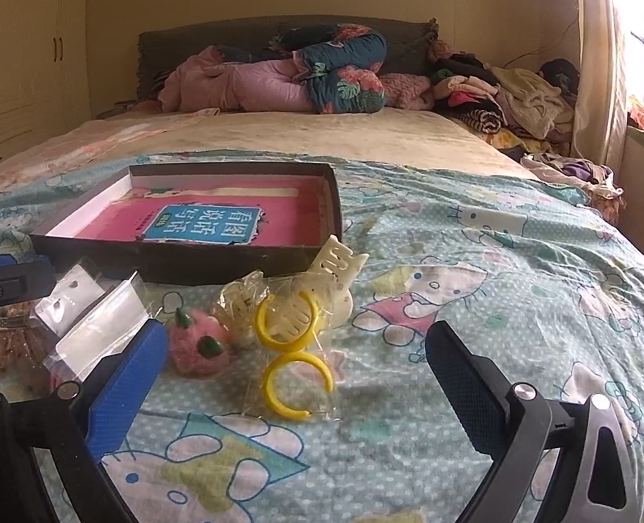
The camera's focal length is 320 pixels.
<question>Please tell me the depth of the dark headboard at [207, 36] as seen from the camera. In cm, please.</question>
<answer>Approx. 168.7 centimetres.</answer>
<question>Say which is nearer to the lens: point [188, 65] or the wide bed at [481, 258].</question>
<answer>The wide bed at [481, 258].</answer>
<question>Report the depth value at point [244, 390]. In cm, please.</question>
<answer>Approx. 16.7 centimetres.</answer>
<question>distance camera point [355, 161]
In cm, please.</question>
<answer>Approx. 55.3 centimetres.</answer>
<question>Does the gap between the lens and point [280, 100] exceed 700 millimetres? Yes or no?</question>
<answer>Yes.</answer>
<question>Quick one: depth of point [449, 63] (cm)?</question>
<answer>Approx. 149.1 centimetres.</answer>
